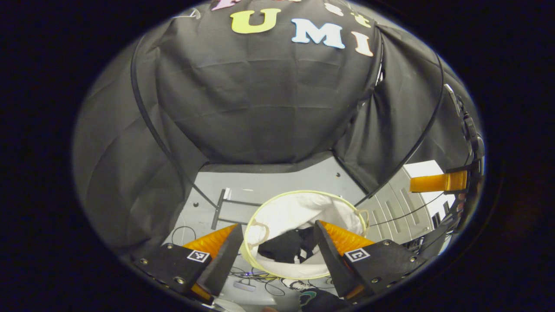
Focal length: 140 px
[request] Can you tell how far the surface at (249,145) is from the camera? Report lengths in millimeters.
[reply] 1055
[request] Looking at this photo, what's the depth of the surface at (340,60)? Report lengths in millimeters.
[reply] 679
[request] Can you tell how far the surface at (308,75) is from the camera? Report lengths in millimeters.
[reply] 758
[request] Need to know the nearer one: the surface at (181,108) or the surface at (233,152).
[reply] surface at (181,108)
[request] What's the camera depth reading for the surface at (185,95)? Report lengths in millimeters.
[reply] 674
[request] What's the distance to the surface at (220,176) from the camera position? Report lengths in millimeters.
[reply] 1029
